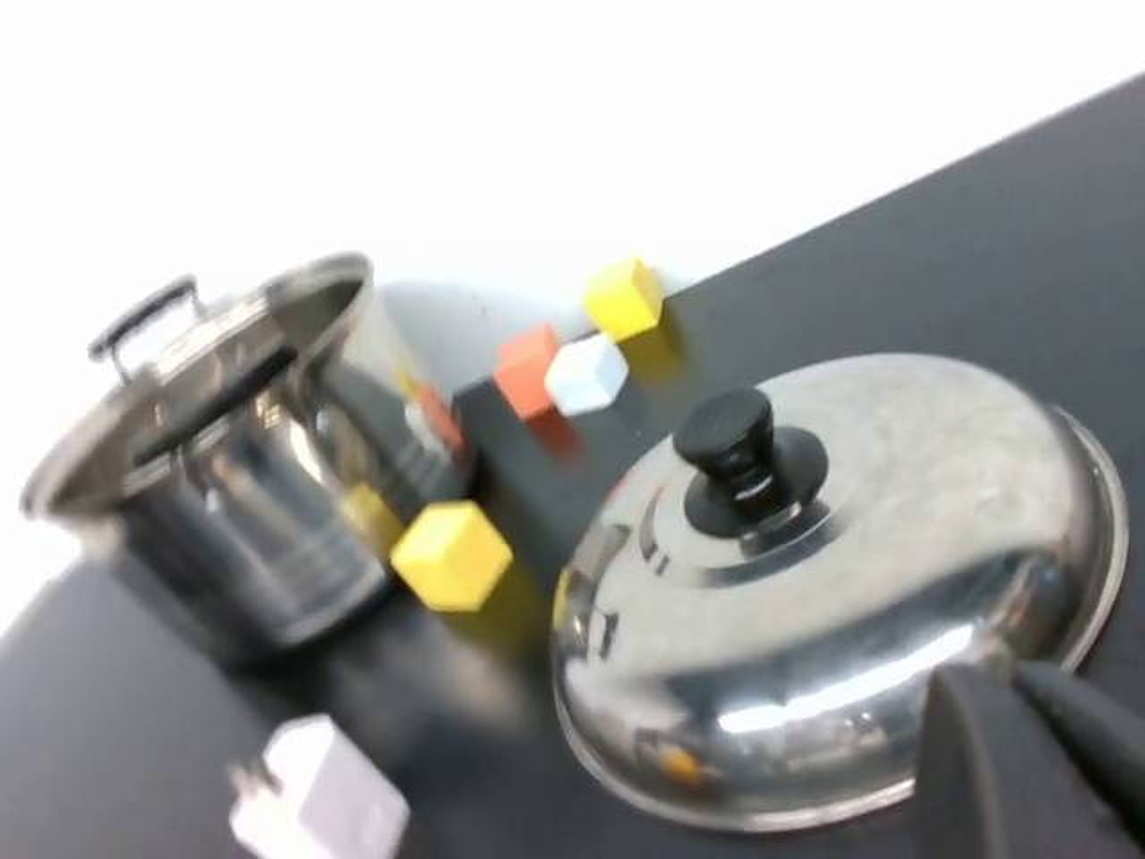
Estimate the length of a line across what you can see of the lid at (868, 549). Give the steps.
Physical span ≈ 19.5 cm
Edge pixels: (587, 767), (1050, 409)
Span in the image = √((1050 - 587)² + (767 - 409)²) = 585 px
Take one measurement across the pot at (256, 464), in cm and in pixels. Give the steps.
Physical span ≈ 18.8 cm
Edge pixels: (136, 595), (377, 297)
Span in the image = √((377 - 136)² + (595 - 297)²) = 383 px
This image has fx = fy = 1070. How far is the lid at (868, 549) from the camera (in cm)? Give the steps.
Distance from the camera = focal length · physical span / span in the image = 1070 · 19.5 / 585 = 35.7 cm
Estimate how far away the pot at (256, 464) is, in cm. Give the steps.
Distance from the camera = focal length · physical span / span in the image = 1070 · 18.8 / 383 = 52.5 cm
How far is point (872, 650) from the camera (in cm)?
30.8
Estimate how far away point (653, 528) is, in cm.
38.8
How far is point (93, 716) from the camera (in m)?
0.58
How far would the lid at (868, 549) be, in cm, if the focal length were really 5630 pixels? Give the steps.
Distance from the camera = focal length · physical span / span in the image = 5630 · 19.5 / 585 = 187.7 cm
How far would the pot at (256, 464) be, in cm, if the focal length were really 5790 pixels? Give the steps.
Distance from the camera = focal length · physical span / span in the image = 5790 · 18.8 / 383 = 284.2 cm
